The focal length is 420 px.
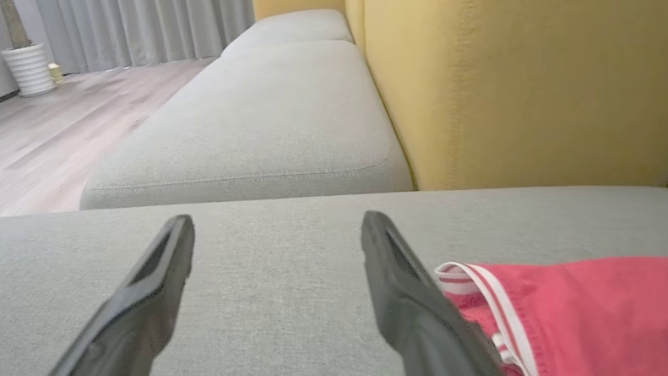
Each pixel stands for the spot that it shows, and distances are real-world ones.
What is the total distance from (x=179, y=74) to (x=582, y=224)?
128.36 inches

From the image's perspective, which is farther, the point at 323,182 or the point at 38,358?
the point at 323,182

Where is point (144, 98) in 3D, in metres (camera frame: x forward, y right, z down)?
(2.563, -1.226, -0.585)

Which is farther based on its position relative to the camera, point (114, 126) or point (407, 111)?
point (114, 126)

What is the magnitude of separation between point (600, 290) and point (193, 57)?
3.978 meters

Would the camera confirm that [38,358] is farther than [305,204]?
No

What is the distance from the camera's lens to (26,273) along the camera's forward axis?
14.40 inches

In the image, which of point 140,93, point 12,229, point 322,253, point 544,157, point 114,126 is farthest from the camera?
point 140,93

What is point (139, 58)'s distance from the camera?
146.79 inches

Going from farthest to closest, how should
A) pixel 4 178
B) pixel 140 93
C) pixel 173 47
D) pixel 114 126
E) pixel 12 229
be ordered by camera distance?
pixel 173 47
pixel 140 93
pixel 114 126
pixel 4 178
pixel 12 229

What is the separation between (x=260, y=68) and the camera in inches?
44.94

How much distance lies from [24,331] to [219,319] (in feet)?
0.526

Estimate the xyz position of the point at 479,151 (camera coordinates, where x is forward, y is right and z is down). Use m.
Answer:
(0.574, 0.186, -0.047)

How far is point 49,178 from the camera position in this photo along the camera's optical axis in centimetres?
153.9

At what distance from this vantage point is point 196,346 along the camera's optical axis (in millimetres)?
279

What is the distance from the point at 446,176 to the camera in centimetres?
61.6

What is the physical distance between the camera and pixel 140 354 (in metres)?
0.070

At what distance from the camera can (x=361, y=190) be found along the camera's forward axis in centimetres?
64.4

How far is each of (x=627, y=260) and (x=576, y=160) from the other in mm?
299

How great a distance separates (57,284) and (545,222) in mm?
454

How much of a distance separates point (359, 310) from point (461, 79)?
351 millimetres

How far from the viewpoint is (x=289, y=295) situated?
32.1 cm

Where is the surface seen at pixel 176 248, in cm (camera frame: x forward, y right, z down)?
(9.1, -3.6, 1.4)
